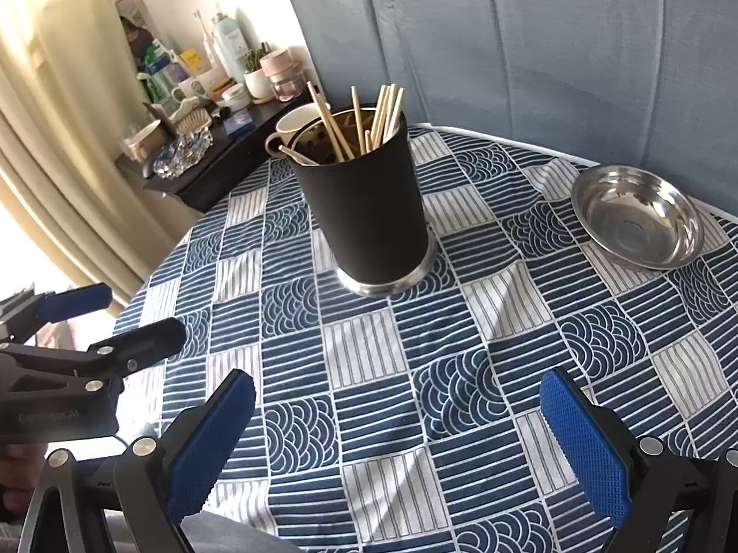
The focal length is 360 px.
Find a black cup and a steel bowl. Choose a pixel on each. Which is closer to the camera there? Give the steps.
Black cup: at (366, 202), depth ≈ 28.8 cm
Steel bowl: at (632, 212), depth ≈ 36.1 cm
Comparison: 28.8 < 36.1
Closer to the camera: black cup
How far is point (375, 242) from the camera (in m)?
0.324
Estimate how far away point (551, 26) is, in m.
0.313
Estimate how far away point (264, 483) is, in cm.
26.8
